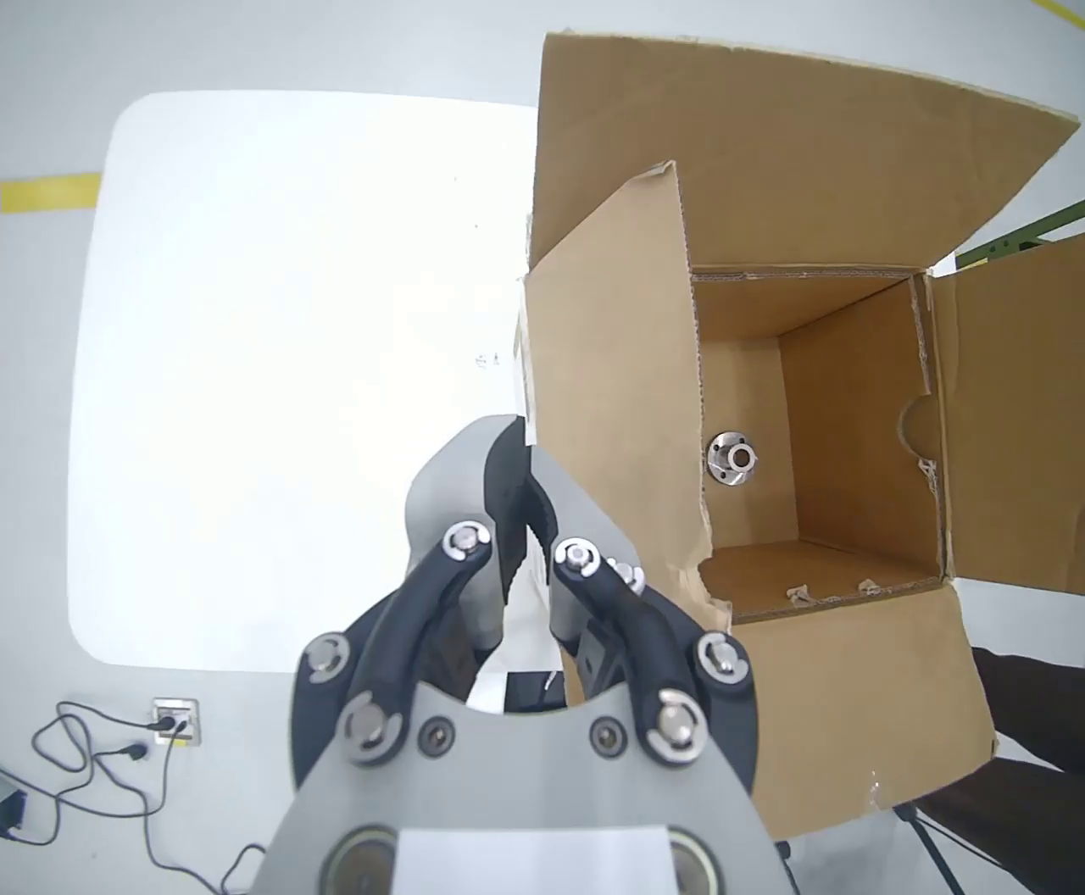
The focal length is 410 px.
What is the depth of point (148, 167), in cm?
37.9
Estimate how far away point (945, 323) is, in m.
0.276
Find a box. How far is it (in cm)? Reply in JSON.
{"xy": [610, 373], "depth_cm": 19.2}
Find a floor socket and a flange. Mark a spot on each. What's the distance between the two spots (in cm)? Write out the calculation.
Floor socket: pixel (180, 714), depth ≈ 89.2 cm
Flange: pixel (731, 458), depth ≈ 41.3 cm
Gap across the image ≈ 120.5 cm
Depth gap = 89.2 − 41.3 = 47.9 cm
Total distance = √(gap across the image² + depth gap²) = √(120.5² + 47.9²) = 129.7 cm
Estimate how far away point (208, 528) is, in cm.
37.9
